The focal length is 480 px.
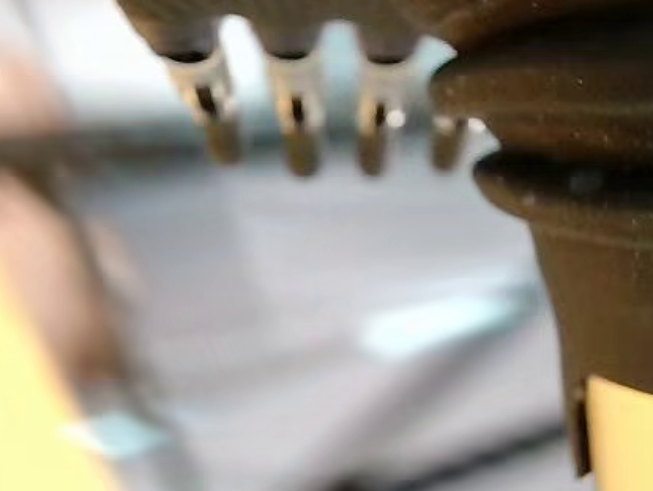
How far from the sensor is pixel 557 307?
7.2 centimetres

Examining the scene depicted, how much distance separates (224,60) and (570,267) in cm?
11.9

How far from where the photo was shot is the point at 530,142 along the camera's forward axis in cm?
6.2

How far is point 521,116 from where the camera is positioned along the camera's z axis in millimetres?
60

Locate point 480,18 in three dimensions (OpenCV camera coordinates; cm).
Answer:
(1.9, -2.8, 6.2)

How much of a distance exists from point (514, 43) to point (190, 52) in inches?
3.43

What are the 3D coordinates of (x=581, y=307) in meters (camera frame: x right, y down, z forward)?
(0.035, 0.008, 0.065)

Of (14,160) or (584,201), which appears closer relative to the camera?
(584,201)

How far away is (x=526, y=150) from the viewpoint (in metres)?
0.06

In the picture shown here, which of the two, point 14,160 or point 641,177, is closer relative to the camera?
point 641,177

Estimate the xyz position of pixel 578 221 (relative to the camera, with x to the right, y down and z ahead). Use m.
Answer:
(0.030, -0.003, 0.058)

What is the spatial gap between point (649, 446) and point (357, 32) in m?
0.09

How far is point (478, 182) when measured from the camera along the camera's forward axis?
0.07 meters

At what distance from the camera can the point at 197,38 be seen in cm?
11.1

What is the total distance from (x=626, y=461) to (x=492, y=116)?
51 mm

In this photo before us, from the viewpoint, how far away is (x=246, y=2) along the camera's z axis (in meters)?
0.09

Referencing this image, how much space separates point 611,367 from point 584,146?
0.098 feet

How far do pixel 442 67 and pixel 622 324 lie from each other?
44 millimetres

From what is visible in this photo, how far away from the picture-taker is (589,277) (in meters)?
0.06

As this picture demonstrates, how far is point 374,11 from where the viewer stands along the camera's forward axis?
0.09 meters

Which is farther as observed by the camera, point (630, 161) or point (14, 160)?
point (14, 160)
